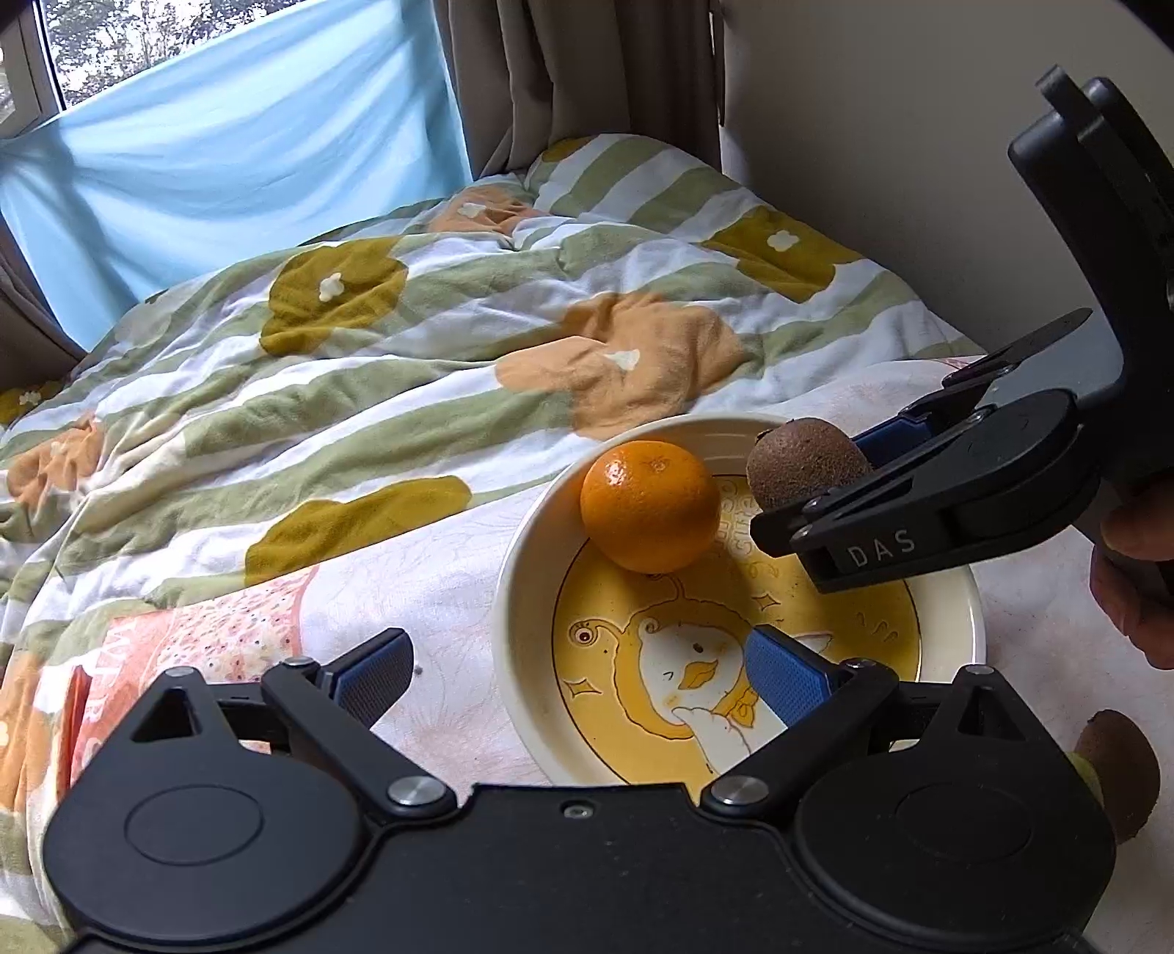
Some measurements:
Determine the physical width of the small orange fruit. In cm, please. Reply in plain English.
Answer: Looks like 5.7 cm.
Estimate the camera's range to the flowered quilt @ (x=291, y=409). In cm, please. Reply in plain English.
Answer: About 61.4 cm from the camera.
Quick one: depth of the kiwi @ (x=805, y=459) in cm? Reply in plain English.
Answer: The kiwi @ (x=805, y=459) sits about 19.7 cm away.
